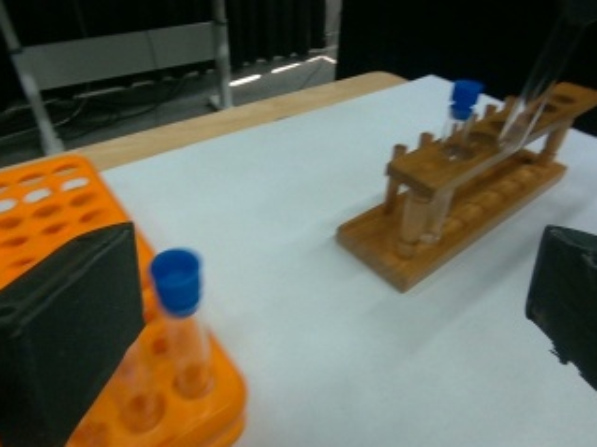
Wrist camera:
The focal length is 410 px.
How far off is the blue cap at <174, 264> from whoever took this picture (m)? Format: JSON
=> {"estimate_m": 0.129}
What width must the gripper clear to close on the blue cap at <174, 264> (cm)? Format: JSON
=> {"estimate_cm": 1.3}
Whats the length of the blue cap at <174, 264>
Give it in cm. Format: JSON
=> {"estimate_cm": 2.1}
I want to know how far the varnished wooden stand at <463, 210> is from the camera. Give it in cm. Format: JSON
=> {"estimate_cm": 32.5}
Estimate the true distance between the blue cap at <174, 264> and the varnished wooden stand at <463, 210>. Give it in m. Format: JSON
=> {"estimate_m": 0.262}
